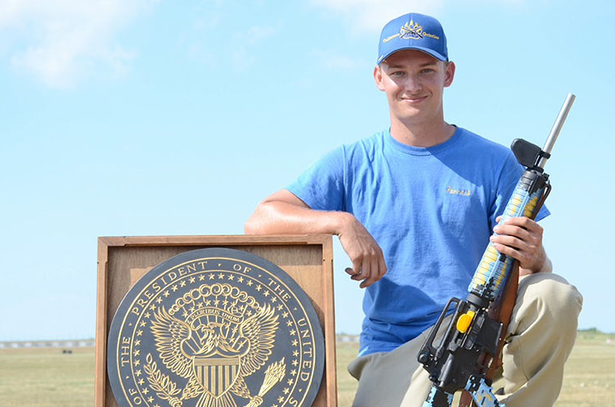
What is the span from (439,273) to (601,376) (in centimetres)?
2007

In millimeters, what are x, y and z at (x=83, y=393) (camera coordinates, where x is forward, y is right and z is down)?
(18429, -5115, 4356)

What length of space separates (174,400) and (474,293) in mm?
1378

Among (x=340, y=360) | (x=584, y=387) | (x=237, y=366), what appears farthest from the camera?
(x=340, y=360)

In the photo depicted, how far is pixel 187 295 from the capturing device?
343 cm

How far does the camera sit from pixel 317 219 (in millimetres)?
3745

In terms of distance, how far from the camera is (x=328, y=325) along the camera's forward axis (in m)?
3.39

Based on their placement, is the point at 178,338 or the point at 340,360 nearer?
the point at 178,338

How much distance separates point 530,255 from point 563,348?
47cm

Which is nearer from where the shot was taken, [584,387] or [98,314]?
[98,314]

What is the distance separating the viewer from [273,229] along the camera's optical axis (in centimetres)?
383

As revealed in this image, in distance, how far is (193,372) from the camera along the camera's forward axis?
3.36 metres

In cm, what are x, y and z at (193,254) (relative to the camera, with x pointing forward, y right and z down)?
(346, -49, 22)

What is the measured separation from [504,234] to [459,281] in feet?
1.91

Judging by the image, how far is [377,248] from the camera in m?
3.63

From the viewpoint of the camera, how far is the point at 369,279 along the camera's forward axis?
12.0ft

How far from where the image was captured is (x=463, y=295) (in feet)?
13.2

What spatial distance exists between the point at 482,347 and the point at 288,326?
2.82 ft

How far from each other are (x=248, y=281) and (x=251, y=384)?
43cm

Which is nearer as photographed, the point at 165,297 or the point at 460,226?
the point at 165,297

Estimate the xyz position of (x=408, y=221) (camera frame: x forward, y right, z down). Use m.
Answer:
(4.10, 0.52, 0.09)

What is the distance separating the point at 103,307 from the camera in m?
3.42

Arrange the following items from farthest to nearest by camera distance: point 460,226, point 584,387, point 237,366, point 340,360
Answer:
point 340,360, point 584,387, point 460,226, point 237,366
